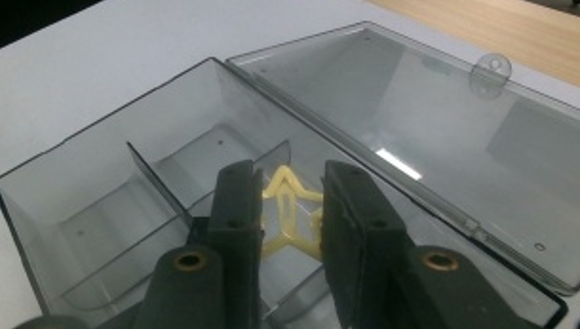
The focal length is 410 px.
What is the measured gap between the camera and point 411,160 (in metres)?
0.212

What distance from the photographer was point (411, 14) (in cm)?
34.2

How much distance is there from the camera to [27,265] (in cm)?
14.1

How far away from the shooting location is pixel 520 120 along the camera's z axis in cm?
22.3

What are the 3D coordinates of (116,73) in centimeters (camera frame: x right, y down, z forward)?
(-12.7, -6.7, 29.4)

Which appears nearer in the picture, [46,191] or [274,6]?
[46,191]

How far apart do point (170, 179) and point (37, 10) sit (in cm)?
32.8

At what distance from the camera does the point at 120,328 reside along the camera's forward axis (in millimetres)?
60

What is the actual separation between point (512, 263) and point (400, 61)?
16.6 centimetres

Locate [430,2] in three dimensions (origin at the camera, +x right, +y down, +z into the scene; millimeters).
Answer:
(114, -132, 351)

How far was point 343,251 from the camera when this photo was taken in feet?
0.278

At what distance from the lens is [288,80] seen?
266mm

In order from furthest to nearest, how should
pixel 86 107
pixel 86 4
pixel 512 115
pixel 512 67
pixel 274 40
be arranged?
pixel 86 4 → pixel 274 40 → pixel 86 107 → pixel 512 67 → pixel 512 115

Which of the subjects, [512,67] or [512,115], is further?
[512,67]

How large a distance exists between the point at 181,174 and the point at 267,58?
0.110 metres

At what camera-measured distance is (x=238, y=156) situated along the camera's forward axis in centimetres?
22.6

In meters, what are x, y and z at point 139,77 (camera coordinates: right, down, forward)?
(-0.108, -0.063, 0.288)

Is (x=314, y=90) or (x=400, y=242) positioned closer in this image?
(x=400, y=242)

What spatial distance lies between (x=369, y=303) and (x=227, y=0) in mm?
323

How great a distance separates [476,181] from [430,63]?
9.2 cm

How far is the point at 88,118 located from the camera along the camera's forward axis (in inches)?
10.34

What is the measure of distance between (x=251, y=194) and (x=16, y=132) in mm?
249

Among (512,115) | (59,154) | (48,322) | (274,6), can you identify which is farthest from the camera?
(274,6)
